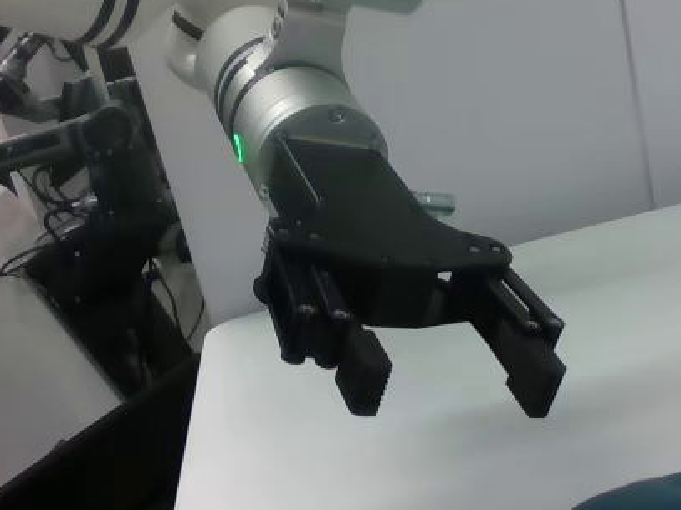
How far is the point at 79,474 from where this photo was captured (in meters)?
0.707

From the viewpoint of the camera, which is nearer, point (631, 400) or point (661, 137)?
point (631, 400)

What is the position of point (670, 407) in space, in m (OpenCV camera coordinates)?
(0.166, 0.077, 0.503)

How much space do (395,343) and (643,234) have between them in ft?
0.757

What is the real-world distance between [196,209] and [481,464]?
41.0cm

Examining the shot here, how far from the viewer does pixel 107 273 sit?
1.850m

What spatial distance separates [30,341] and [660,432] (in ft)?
5.051

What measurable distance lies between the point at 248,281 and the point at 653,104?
37.6cm

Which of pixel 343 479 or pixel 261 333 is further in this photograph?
pixel 261 333

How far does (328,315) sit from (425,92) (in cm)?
57.1

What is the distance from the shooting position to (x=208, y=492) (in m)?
0.542

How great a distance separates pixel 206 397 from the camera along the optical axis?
679mm

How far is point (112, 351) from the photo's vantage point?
1.892m

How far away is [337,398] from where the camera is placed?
2.039ft

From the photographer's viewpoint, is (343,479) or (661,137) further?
(661,137)

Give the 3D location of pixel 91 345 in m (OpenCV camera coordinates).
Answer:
(-0.445, 0.162, 1.870)

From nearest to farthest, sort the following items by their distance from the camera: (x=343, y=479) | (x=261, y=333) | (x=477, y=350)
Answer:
(x=343, y=479), (x=477, y=350), (x=261, y=333)

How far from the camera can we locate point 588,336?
612mm

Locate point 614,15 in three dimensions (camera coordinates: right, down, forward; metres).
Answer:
(0.229, -0.200, 0.835)

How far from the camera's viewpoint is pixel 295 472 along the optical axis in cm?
53.9

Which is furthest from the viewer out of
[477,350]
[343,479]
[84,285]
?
[84,285]

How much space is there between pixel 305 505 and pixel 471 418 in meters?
0.104

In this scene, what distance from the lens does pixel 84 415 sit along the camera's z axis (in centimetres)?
189.3
